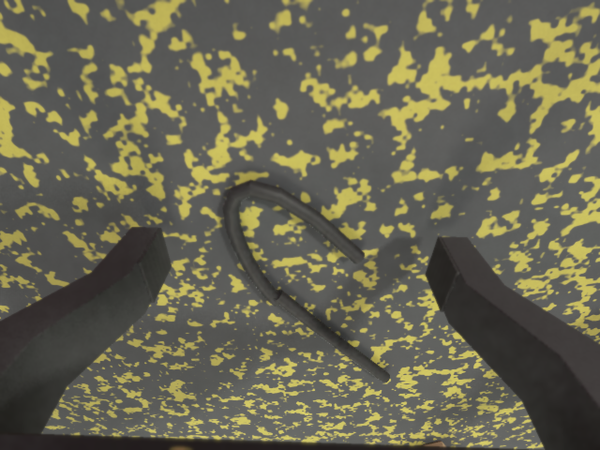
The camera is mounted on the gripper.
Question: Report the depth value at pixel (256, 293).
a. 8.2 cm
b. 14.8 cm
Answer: b. 14.8 cm

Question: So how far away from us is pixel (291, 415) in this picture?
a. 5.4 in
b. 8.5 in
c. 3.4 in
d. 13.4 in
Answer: b. 8.5 in

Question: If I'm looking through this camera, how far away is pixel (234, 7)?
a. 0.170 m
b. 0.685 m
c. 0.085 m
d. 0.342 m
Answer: c. 0.085 m

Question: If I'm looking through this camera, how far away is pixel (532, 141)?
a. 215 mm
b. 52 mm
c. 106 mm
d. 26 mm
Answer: c. 106 mm

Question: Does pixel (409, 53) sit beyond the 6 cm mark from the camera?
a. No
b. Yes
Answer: b. Yes

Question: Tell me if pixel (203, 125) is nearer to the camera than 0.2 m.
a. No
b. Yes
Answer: b. Yes

